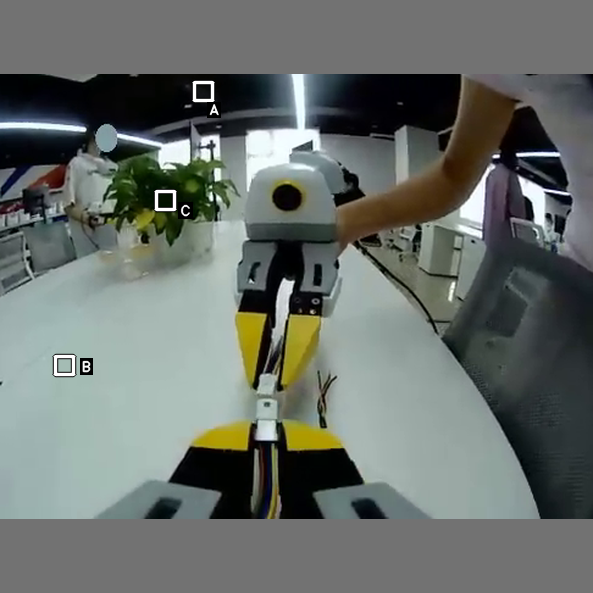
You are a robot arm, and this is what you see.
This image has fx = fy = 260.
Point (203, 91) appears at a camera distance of 3311 mm.
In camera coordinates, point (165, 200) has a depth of 555 mm.
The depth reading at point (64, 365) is 221 mm.
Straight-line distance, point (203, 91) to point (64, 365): 5057 mm.
